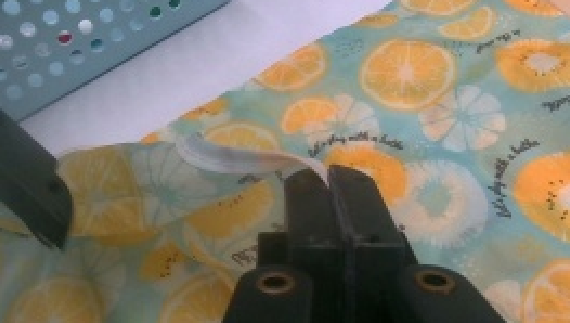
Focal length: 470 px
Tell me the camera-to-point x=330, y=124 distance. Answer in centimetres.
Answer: 26.2
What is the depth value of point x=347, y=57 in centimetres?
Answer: 28.4
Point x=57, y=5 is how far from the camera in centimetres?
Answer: 27.8
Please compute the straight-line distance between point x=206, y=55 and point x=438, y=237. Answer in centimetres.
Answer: 19.6
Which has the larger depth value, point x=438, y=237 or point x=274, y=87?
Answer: point x=274, y=87
